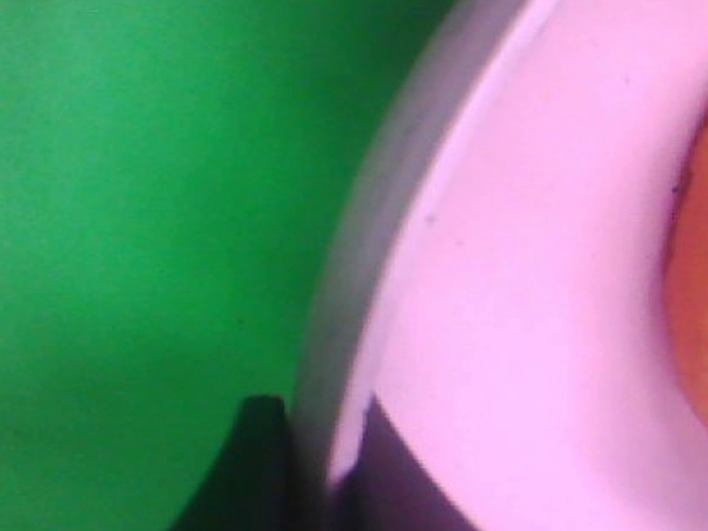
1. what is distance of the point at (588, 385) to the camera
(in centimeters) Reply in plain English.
From where the picture was taken, the point at (588, 385) is about 14.6 cm away.
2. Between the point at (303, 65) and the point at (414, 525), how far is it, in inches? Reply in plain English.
The actual distance between the point at (414, 525) and the point at (303, 65) is close to 6.0 in.
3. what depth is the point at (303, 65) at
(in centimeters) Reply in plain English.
The camera is separated from the point at (303, 65) by 21.7 cm.
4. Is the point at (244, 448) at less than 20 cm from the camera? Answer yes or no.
yes
